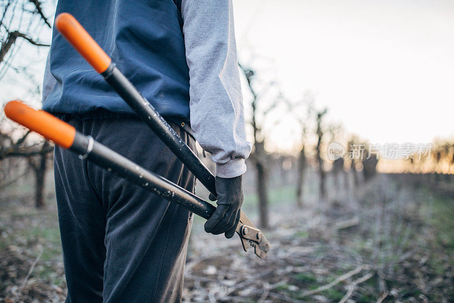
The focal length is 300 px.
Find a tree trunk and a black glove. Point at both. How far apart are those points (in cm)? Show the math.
Tree trunk: at (262, 194), depth ≈ 484.8 cm
Black glove: at (226, 206), depth ≈ 77.2 cm
Difference across the image ≈ 79.3 cm
Depth difference = 484.8 - 77.2 = 407.6 cm
Straight-line distance = √(difference across the image² + depth difference²) = √(79.3² + 407.6²) = 415.2 cm
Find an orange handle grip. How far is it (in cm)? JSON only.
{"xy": [41, 123], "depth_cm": 48.9}
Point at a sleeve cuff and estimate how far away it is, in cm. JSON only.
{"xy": [231, 168], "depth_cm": 76.6}
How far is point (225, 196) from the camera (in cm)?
77.1
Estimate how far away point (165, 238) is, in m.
0.763
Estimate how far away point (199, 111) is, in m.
0.746
